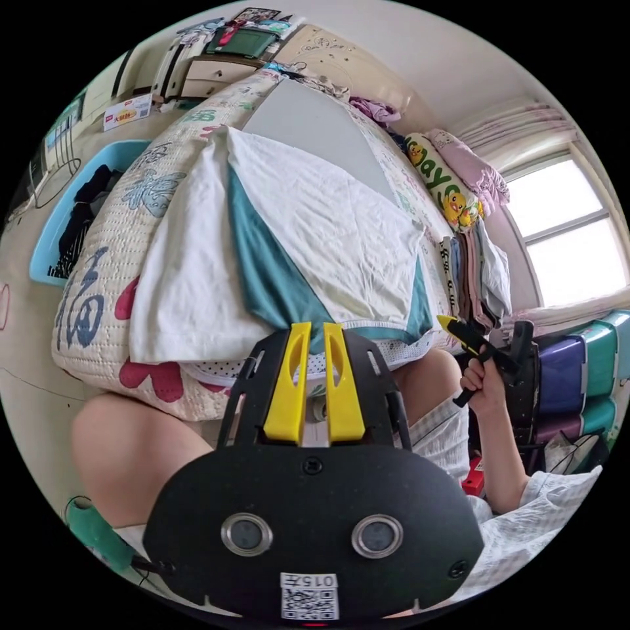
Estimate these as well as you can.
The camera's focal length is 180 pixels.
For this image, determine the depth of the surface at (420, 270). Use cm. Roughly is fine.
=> Close to 37 cm.
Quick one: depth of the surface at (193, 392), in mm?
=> 132 mm from the camera.
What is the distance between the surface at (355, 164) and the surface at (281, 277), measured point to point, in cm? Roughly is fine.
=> 44 cm
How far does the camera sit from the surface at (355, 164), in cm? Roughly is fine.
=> About 37 cm from the camera.
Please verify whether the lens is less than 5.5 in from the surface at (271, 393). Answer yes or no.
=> yes
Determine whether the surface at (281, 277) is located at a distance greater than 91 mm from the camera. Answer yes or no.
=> yes
